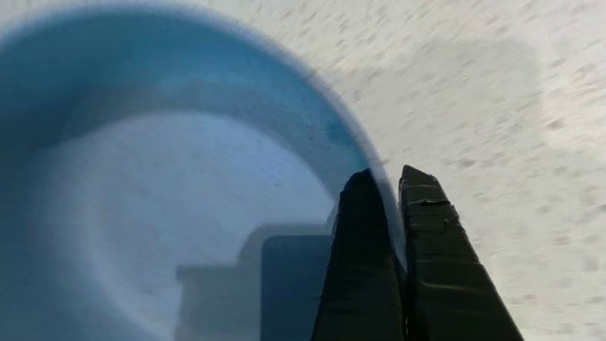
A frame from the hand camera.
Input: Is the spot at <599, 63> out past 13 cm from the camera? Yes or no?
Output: yes
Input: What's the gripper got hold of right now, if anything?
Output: It has its two black fingers on either side of the rim of a blue round dish.
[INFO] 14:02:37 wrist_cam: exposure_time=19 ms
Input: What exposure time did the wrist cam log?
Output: The logged exposure time is 19 ms.
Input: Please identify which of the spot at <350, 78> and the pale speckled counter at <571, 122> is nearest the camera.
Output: The nearer one is the pale speckled counter at <571, 122>.
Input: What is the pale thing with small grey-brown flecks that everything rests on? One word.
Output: Surface
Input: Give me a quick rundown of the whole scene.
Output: A round, blue, bowl-like dish fills the left side of the view, sitting on a pale speckled surface. Two black gripper fingers come up from the bottom edge and straddle its rim. Shadows fall inside the dish and across the surface.
